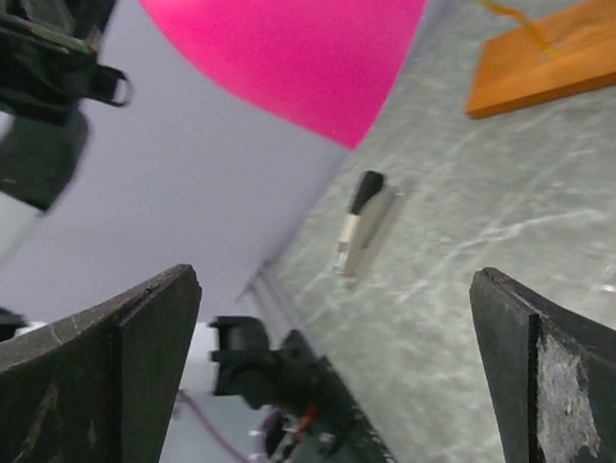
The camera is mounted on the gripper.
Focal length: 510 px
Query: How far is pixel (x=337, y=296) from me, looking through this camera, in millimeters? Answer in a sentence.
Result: In camera coordinates, pixel (x=337, y=296) has a depth of 698 mm.
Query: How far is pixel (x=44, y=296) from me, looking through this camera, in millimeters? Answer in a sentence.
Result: In camera coordinates, pixel (x=44, y=296) has a depth of 787 mm.
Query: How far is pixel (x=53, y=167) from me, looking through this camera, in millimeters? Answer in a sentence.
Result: In camera coordinates, pixel (x=53, y=167) has a depth of 388 mm.
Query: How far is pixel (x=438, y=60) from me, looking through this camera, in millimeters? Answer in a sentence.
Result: In camera coordinates, pixel (x=438, y=60) has a depth of 762 mm.
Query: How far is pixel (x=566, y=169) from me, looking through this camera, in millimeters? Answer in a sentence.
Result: In camera coordinates, pixel (x=566, y=169) has a depth of 489 mm.
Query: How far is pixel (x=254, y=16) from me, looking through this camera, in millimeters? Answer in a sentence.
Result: In camera coordinates, pixel (x=254, y=16) has a depth of 169 mm.
